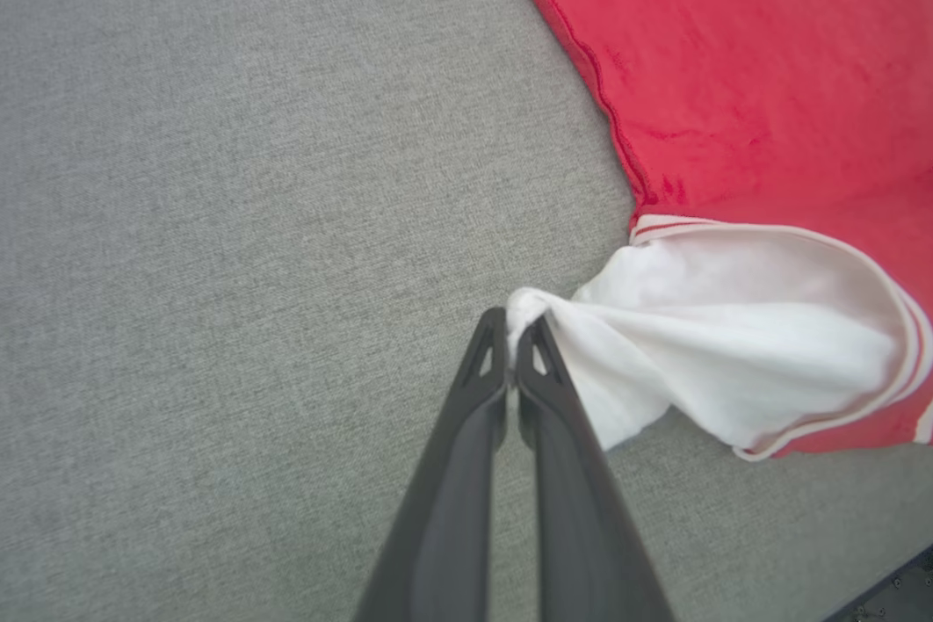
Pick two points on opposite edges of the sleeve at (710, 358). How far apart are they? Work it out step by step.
Real size ≈ 6.7 cm
Opposite edges: (708, 432), (716, 224)
Size in the image = √((716 - 708)² + (432 - 224)²) = 208 px
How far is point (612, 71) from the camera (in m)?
0.185
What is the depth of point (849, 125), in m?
0.197
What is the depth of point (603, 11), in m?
0.195
